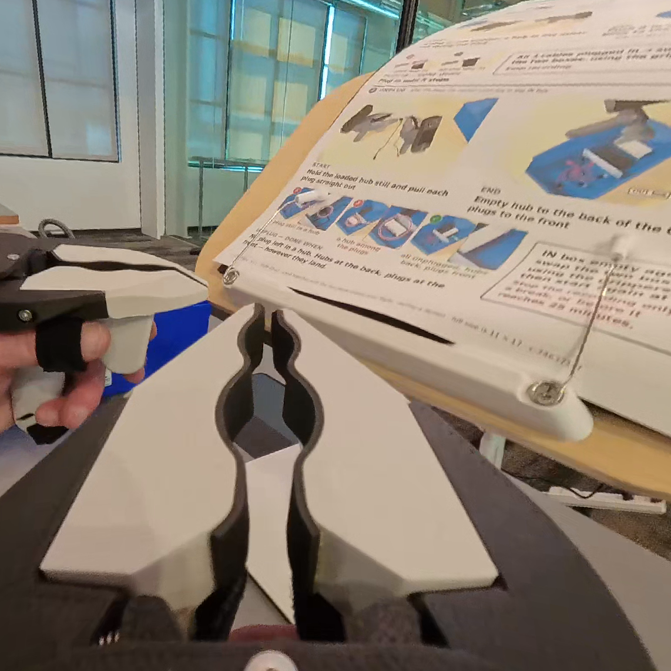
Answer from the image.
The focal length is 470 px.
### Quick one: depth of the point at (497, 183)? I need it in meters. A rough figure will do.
0.28

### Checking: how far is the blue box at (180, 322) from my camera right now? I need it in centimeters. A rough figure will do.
50

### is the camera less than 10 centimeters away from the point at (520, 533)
Yep.

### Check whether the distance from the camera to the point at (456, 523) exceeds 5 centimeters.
Yep.

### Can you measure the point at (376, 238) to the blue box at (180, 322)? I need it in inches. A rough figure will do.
11

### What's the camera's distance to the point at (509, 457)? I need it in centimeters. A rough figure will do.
188

